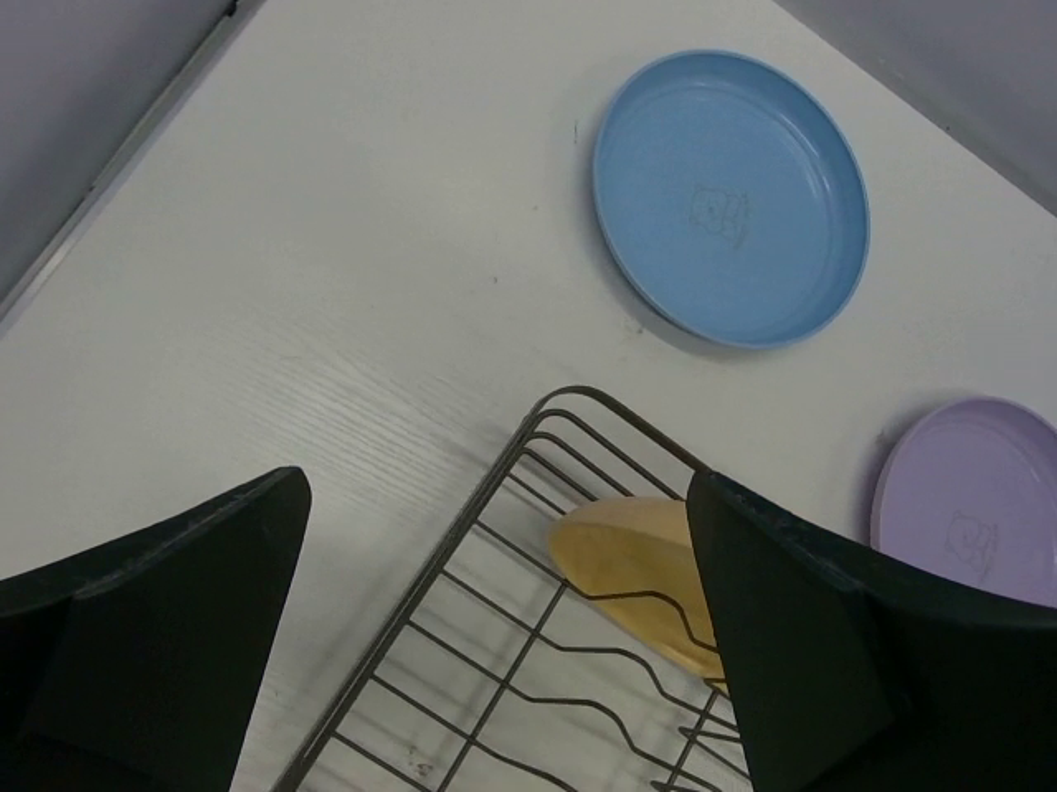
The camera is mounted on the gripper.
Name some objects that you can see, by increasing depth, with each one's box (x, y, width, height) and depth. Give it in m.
metal dish rack: [274, 386, 477, 406], 0.346 m
blue plate: [593, 51, 276, 297], 0.429 m
purple plate: [870, 398, 187, 209], 0.448 m

